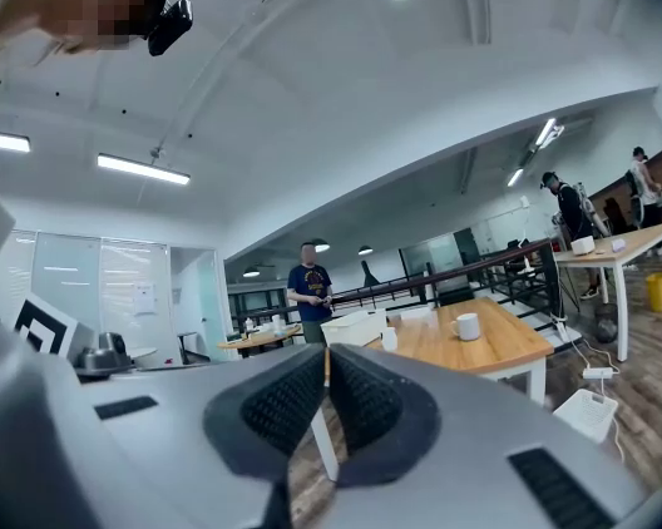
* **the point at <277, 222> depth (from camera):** 268.3 centimetres
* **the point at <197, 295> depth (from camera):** 375.7 centimetres
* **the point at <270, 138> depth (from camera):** 265.5 centimetres
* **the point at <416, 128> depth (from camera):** 164.5 centimetres
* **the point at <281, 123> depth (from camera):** 244.0 centimetres
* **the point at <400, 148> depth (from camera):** 174.5 centimetres
